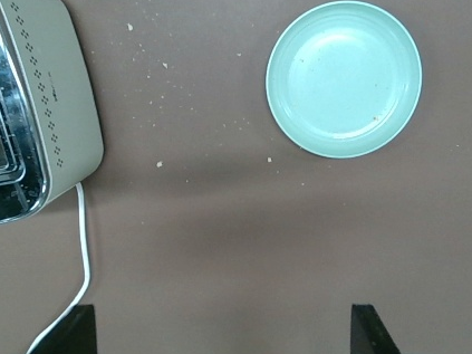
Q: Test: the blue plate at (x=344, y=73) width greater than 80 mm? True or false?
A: True
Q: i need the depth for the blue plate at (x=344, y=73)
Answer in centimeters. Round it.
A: The depth is 56 cm.
